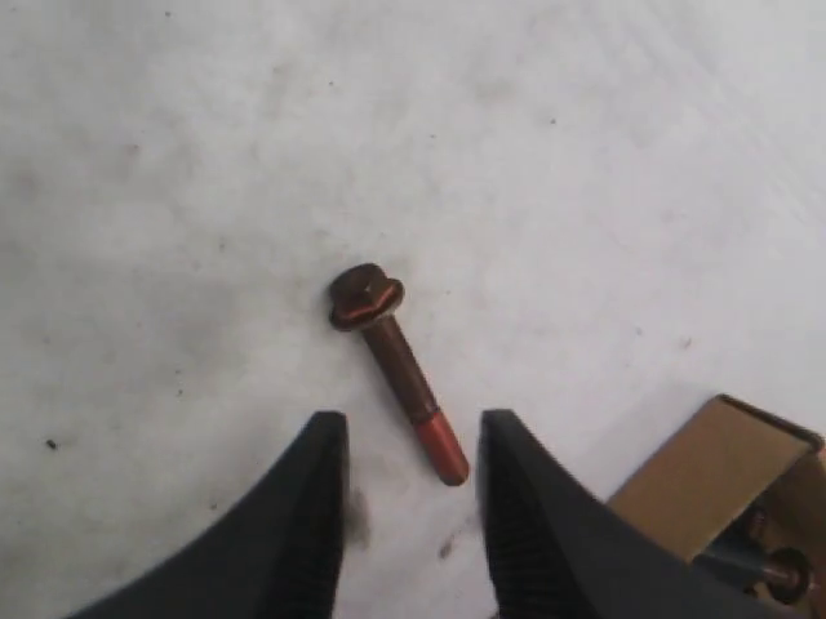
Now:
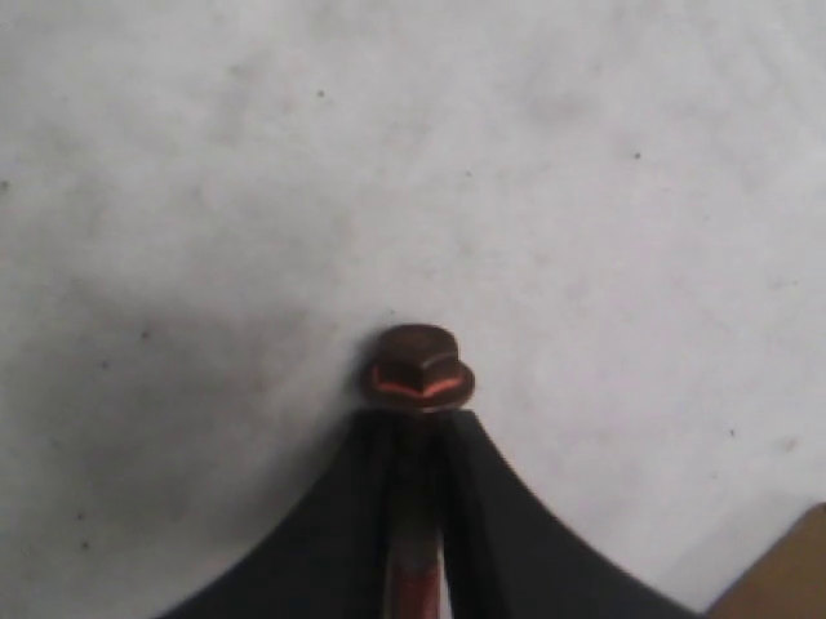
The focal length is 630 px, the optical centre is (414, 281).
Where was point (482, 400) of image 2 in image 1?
[449, 299]
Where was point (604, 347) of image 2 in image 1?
[537, 262]
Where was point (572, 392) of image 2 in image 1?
[515, 295]
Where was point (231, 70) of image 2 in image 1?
[274, 69]
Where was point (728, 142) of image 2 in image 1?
[621, 111]
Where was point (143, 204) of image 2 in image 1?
[220, 159]
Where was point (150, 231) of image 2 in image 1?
[224, 177]
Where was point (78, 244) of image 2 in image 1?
[179, 185]
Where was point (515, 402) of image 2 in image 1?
[473, 302]
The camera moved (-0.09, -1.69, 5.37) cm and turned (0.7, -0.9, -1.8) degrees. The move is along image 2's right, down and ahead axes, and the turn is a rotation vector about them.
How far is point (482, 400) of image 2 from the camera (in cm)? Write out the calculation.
Match in image 1: (449, 299)
Lens distortion: small
Corrected for the turn = (449, 299) rotated by (-0.7, 0.9, 1.8) degrees = (458, 308)
Disparity in y = 308 - 400 = -92 px
Pixels from centre = 308 - 281 = 27 px
Depth = (focal length * move down - pixels from centre * move ahead) / disparity = (630 * (-1.69) - 27 * 5.37) / (-92) = (-1064.7 - 144.99) / (-92) = -1209.69 / (-92) = 13.1 cm
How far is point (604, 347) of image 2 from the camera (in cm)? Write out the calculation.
Match in image 1: (537, 262)
Lens distortion: small
Corrected for the turn = (537, 262) rotated by (-0.7, 0.9, 1.8) degrees = (548, 274)
Disparity in y = 274 - 347 = -73 px
Pixels from centre = 274 - 281 = -7 px
Depth = (focal length * move down - pixels from centre * move ahead) / disparity = (630 * (-1.69) - (-7) * 5.37) / (-73) = (-1064.7 - (-37.59)) / (-73) = -1027.11 / (-73) = 14.1 cm
